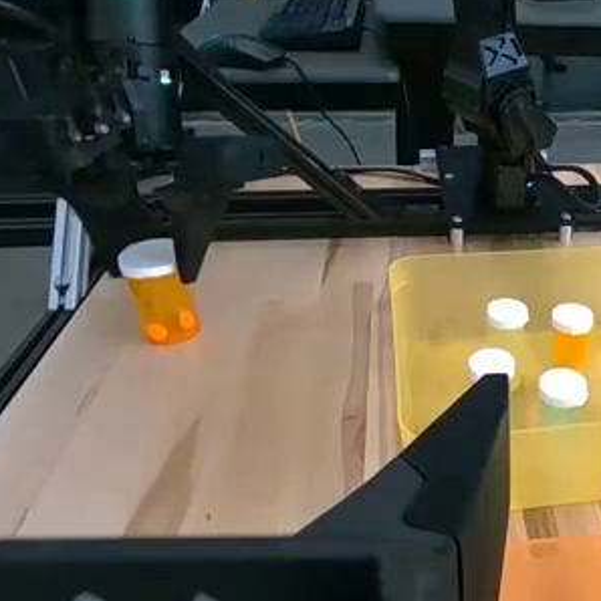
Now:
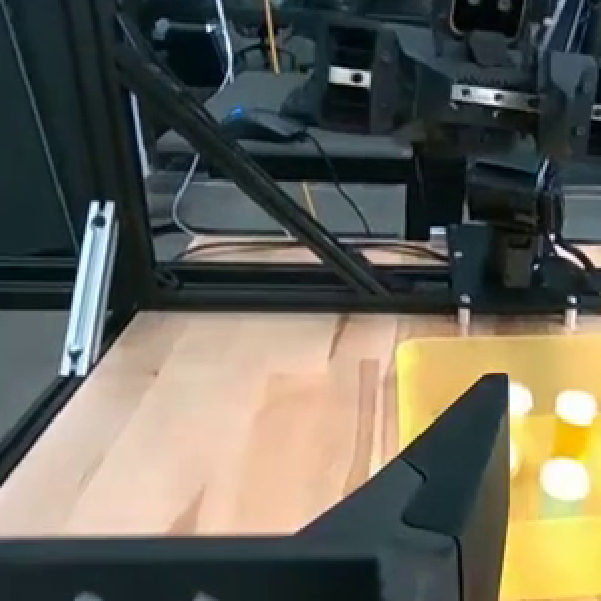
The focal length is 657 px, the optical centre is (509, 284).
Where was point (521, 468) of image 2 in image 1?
[519, 382]
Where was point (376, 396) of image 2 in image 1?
[370, 319]
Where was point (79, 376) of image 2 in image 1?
[68, 309]
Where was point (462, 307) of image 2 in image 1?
[455, 228]
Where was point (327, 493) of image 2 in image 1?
[325, 416]
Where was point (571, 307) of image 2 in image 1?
[566, 225]
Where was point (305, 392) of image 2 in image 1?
[299, 318]
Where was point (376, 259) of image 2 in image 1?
[365, 183]
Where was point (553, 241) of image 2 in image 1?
[546, 157]
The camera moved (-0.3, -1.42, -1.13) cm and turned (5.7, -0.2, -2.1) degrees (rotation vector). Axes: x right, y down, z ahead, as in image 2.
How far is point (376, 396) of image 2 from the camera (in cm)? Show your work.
Same point in image 1: (370, 319)
Lens distortion: small
With the camera's turn undone = (370, 319) rotated by (-5.7, 0.2, 2.1) degrees = (369, 380)
Parallax in y = 380 - 396 = -16 px
Pixels from centre = 380 - 284 = 96 px
Depth = (focal length * move down - pixels from centre * move ahead) / parallax = (657 * (-1.42) - 96 * (-1.13)) / (-16) = (-932.94 - (-108.48)) / (-16) = -824.46 / (-16) = 51.5 cm
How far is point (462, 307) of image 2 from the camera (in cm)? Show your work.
Same point in image 1: (455, 228)
Lens distortion: small
With the camera's turn undone = (455, 228) rotated by (-5.7, 0.2, 2.1) degrees = (458, 292)
Parallax in y = 292 - 307 = -15 px
Pixels from centre = 292 - 284 = 8 px
Depth = (focal length * move down - pixels from centre * move ahead) / parallax = (657 * (-1.42) - 8 * (-1.13)) / (-15) = (-932.94 - (-9.04)) / (-15) = -923.9 / (-15) = 61.6 cm
